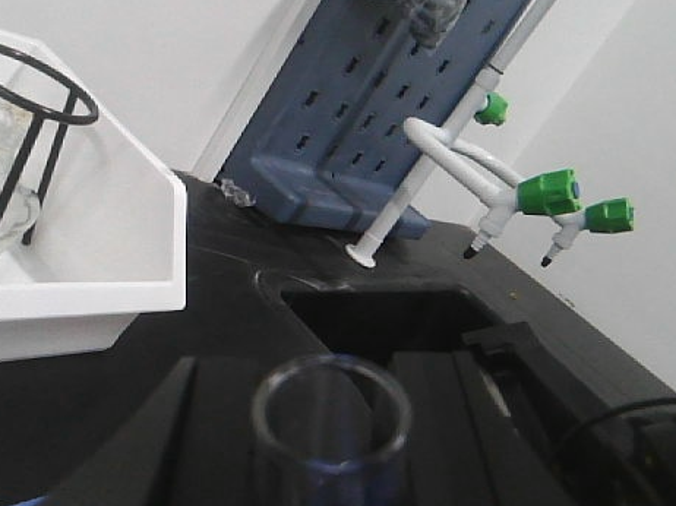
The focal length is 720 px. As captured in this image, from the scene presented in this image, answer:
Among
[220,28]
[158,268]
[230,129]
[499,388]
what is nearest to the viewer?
[499,388]

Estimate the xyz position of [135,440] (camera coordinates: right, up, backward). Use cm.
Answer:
(-2.5, -2.3, -9.0)

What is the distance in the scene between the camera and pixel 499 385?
0.250 meters

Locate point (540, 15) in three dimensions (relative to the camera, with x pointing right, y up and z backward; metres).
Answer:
(0.220, 0.260, -0.786)

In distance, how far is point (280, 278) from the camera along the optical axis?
72.7 cm

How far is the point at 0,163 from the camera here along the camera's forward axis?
0.406 m

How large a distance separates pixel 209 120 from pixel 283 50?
11.9cm

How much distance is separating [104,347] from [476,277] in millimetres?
816

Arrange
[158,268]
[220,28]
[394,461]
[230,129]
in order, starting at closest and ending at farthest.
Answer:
[394,461] → [158,268] → [220,28] → [230,129]

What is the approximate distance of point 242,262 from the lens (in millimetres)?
703

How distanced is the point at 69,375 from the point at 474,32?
74.7 centimetres

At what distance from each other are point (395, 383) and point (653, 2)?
1362mm

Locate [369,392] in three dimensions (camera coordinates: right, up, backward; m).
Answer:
(0.004, -0.019, -0.101)

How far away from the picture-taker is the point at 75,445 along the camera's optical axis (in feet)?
1.250

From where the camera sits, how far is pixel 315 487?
0.083m

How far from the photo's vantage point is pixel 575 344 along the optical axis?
1176 millimetres

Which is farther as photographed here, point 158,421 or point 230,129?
point 230,129

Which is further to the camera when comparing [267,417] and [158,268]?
[158,268]

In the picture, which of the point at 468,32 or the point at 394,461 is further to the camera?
the point at 468,32

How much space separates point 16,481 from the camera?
0.337 meters

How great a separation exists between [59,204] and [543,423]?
1.138 feet

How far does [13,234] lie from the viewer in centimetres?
42.1

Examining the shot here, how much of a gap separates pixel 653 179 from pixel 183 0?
35.62 inches
